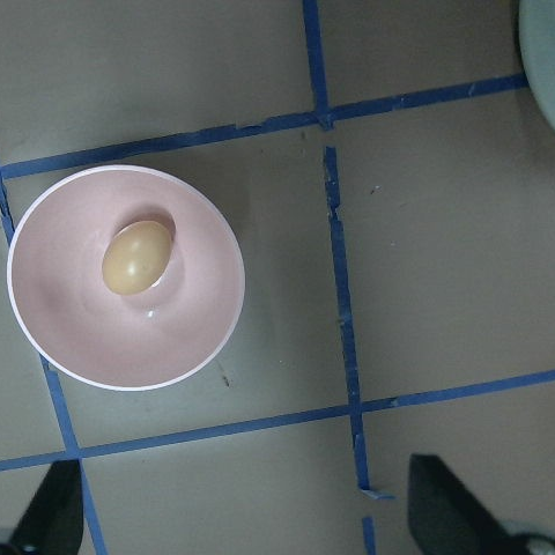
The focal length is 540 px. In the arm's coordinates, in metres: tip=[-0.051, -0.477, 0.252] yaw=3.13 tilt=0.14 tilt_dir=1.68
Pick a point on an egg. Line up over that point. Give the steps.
Egg: pixel (139, 253)
Where the gripper would land: (214, 288)
Error right in the picture ~ -0.050 m
Error up in the picture ~ 0.023 m
Picture right, in the arm's axes = (cos(yaw), sin(yaw)) = (cos(3.13), sin(3.13)) = (-1.000, 0.012)
Picture up, in the arm's axes = (-sin(yaw), cos(yaw)) = (-0.012, -1.000)
Move = error right * picture right + error up * picture up = -0.050 * (-1.000, 0.012) + 0.023 * (-0.012, -1.000) = (0.050, -0.024) m
New position = tip + move = (-0.051, -0.477) + (0.050, -0.024) = (-0.001, -0.501) m
Length of the move = sqrt(0.050**2 + (-0.024)**2) = 0.055 m
Lined up before moving (within 0.02 m)? 0.055 >= 0.02, so no
